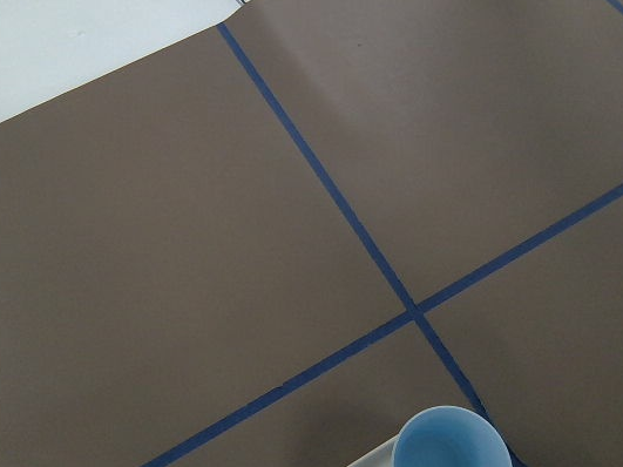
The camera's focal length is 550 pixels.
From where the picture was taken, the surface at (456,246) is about 50.5 cm away.
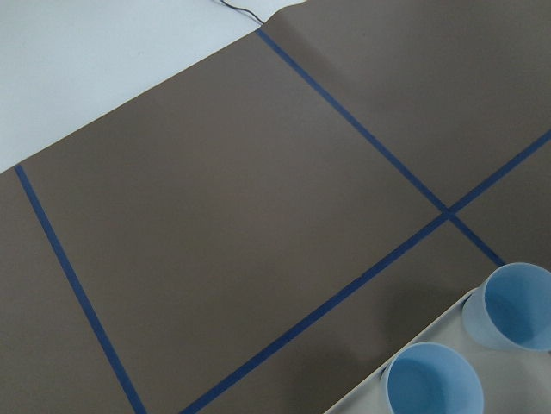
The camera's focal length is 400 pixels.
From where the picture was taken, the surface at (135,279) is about 46.3 cm away.
